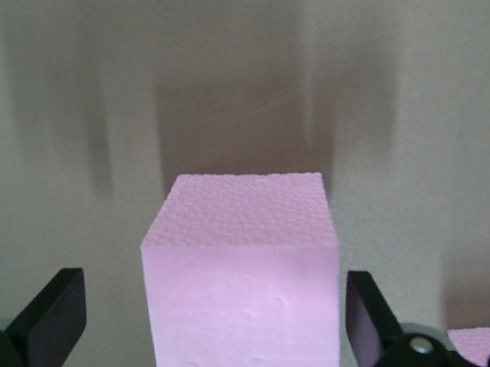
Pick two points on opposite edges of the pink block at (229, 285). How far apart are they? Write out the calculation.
Real size ≈ 5.7 cm
Edges: (146, 285), (337, 285)
Size in the image = 337 - 146 = 191 px
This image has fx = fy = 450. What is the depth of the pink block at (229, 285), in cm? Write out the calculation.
Distance = focal length × real size / size in the image = 450 × 5.7 / 191 = 13.4 cm
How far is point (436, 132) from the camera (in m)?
0.179
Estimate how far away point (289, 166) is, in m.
0.187
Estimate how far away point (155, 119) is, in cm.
18.6
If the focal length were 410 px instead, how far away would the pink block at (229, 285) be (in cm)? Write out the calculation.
Distance = focal length × real size / size in the image = 410 × 5.7 / 191 = 12.2 cm
